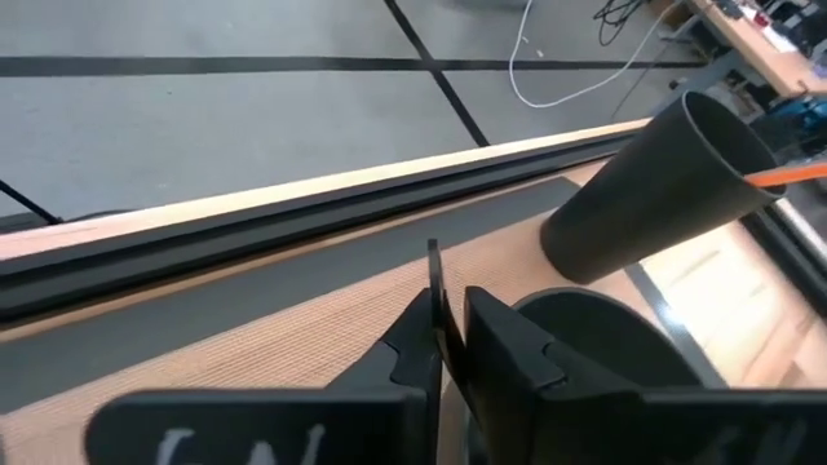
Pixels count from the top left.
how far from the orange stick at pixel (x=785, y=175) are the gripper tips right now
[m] I estimate 0.187 m.
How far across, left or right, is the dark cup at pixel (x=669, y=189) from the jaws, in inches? About 5.1 in to the right, I think.
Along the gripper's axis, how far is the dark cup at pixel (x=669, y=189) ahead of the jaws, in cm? About 12.8 cm along the axis.
